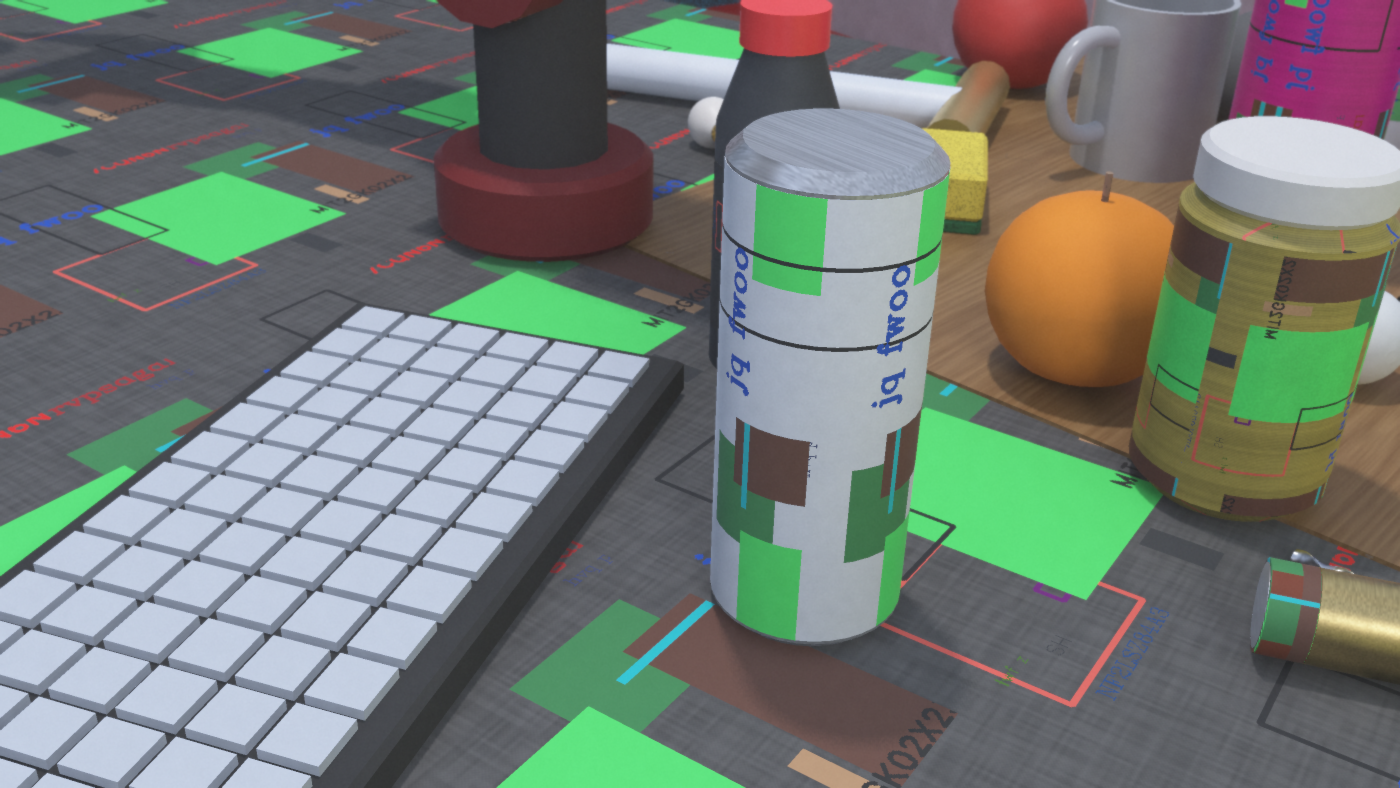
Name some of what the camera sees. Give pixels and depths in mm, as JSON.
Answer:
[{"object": "jar", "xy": [1266, 315], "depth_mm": 386}, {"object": "keyboard", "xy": [315, 559], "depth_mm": 371}]

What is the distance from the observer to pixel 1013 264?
474mm

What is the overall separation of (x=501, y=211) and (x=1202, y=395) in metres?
0.290

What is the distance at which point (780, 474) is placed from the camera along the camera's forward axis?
34.2 centimetres

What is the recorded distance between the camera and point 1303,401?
1.304 ft

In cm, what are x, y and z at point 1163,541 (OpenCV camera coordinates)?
(14.0, 4.5, 41.8)

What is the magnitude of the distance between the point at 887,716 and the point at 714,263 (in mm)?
195

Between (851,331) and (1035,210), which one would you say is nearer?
(851,331)

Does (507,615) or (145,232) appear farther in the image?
(145,232)

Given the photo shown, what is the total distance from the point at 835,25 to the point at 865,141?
4.270m

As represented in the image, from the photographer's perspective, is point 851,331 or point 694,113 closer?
point 851,331

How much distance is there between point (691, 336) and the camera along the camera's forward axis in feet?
1.733

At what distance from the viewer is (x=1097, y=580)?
0.400 meters

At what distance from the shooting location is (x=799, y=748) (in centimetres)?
33.8

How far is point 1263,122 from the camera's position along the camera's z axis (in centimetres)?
40.8

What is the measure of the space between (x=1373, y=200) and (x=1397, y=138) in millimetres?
415

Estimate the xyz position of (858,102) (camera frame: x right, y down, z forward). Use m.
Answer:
(0.084, -0.155, 0.733)

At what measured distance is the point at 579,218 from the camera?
0.572 m
